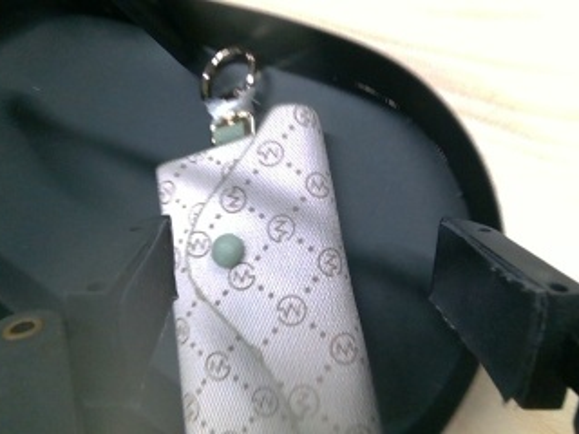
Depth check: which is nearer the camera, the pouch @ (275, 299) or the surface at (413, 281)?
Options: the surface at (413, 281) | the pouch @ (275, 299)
the pouch @ (275, 299)
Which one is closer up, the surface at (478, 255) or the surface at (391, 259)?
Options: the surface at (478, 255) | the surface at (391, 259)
the surface at (478, 255)
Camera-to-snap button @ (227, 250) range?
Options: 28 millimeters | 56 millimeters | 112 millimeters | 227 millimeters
112 millimeters
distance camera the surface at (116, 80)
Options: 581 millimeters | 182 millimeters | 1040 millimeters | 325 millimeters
182 millimeters
